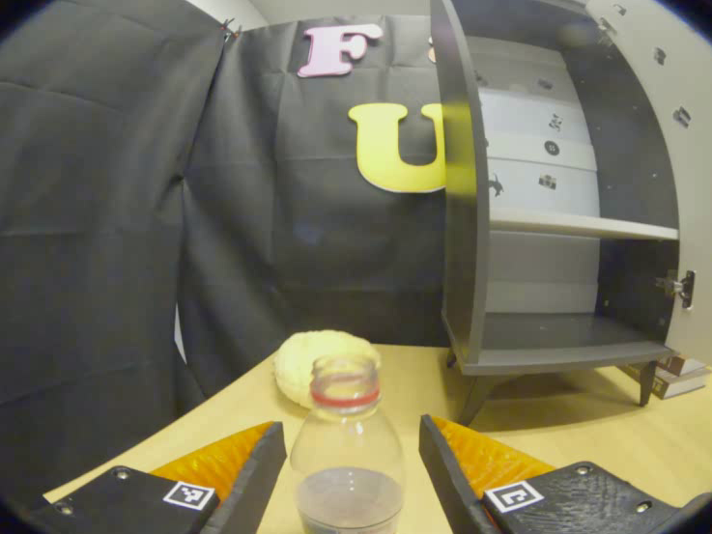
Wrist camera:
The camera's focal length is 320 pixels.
Work out how far the spot at [557, 100] is from the spot at [197, 413]. Answer in inches.
about 45.9 in
what depth is the spot at [154, 143] at
Answer in inches.
about 28.2 in
Which is closer: the spot at [196, 436], the spot at [394, 422]?
the spot at [196, 436]
depth from camera for the spot at [197, 413]
Answer in inches.
about 16.3 in
I need to know: is the spot at [492, 457] over 1.8 in from the camera?
yes
how far between the spot at [196, 436] and the spot at [574, 138]
Answer in inches.
about 42.7 in
What depth does the camera see the spot at [557, 100] at (inches)?
about 23.5 in
